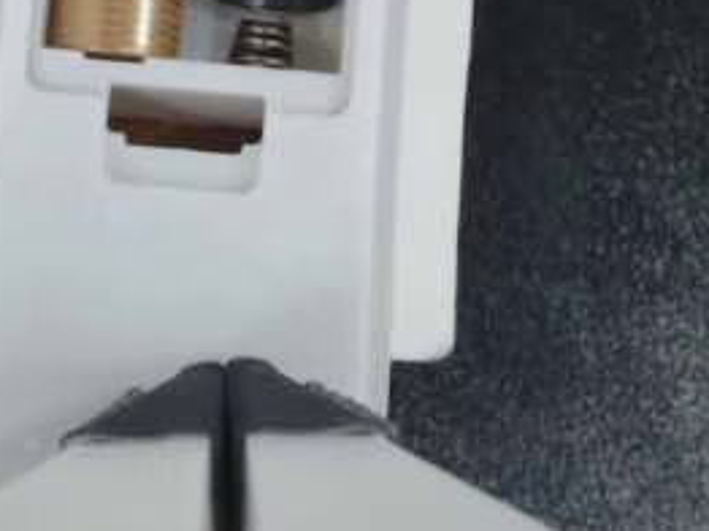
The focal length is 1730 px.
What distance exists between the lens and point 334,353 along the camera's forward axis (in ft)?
0.531

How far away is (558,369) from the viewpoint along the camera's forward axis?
19.3cm

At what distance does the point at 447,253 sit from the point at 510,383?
1.6 cm

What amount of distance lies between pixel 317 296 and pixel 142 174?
20mm

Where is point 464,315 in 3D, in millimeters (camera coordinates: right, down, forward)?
(12, 6, 193)

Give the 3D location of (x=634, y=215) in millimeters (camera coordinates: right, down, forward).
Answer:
(31, -6, 195)

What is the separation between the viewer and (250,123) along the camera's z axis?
170mm

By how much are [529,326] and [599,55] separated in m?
0.032

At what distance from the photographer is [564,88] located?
196 millimetres

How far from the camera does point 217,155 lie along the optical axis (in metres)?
0.167

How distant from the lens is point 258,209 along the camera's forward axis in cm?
16.4

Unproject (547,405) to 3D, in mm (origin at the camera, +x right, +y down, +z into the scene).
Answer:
(21, 15, 192)

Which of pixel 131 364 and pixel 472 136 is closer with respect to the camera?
pixel 131 364

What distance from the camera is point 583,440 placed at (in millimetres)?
192

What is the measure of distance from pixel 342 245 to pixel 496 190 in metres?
0.035

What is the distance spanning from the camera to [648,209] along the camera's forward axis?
196mm

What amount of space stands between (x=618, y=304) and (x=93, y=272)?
0.209 feet

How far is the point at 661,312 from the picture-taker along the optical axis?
0.638ft

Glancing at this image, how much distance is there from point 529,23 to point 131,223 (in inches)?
2.31
